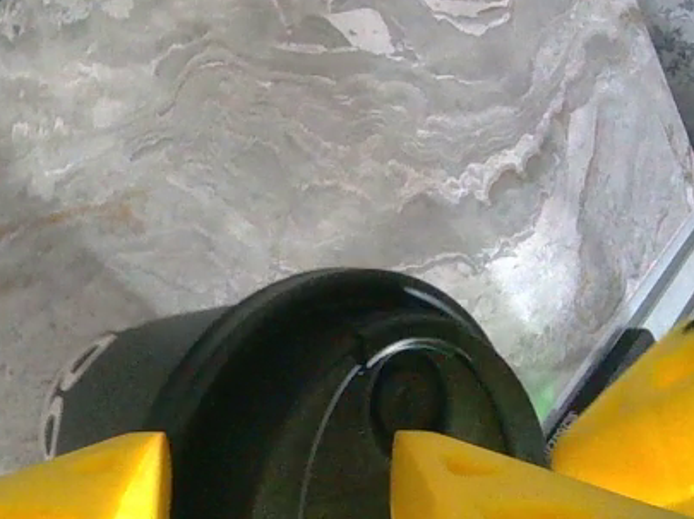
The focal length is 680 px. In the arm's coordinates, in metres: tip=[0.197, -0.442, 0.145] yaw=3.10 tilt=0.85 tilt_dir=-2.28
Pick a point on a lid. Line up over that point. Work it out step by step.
Lid: pixel (314, 406)
Spot straight below the gripper: (272, 469)
Gap right in the picture ≈ 0.008 m
Gap up in the picture ≈ 0.008 m
Picture right, in the arm's axes = (cos(yaw), sin(yaw)) = (cos(3.10), sin(3.10)) = (-0.999, 0.042)
Picture up, in the arm's axes = (-sin(yaw), cos(yaw)) = (-0.042, -0.999)
Move = gap right × picture right + gap up × picture up = 0.008 × (-0.999, 0.042) + 0.008 × (-0.042, -0.999) = (-0.008, -0.008) m
Goal = tip + move = (0.197, -0.442) + (-0.008, -0.008) = (0.189, -0.450) m
Length of the move = √((-0.008)² + (-0.008)²) = 0.011 m
Lined up before moving (within 0.02 m)? 0.011 < 0.02, so yes
